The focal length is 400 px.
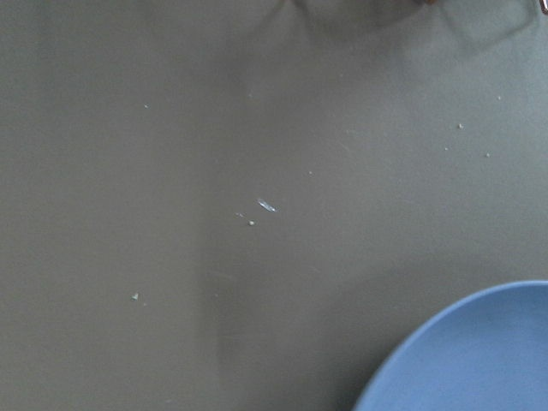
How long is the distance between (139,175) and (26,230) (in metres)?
0.05

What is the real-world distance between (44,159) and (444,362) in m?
0.21

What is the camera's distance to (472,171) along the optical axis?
8.90 inches

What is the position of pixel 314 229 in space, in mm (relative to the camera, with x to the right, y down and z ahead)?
(20, 11, 199)

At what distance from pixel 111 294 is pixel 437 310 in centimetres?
15.9

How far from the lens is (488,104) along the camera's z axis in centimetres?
23.7

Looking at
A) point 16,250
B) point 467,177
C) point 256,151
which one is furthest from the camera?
point 467,177

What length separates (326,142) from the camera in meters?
0.21

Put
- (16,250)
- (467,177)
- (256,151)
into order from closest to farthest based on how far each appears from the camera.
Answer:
1. (16,250)
2. (256,151)
3. (467,177)

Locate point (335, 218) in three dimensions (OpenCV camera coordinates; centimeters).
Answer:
(3.1, 0.6, 20.2)

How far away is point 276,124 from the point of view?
20.4 centimetres

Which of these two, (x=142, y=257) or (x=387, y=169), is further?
(x=387, y=169)

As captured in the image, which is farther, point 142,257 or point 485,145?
point 485,145

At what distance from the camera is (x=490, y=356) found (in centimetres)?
20.0

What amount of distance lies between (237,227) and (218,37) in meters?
0.10

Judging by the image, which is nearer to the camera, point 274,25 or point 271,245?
point 271,245

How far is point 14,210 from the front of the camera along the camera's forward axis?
17.0 cm

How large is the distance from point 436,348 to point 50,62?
0.23 metres

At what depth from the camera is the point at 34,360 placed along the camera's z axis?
0.530ft

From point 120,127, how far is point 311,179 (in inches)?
3.75

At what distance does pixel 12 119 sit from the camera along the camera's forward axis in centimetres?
17.6

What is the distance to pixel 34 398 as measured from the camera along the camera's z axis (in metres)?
0.16

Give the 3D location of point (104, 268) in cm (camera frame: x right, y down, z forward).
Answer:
(-7.4, 2.6, 17.4)
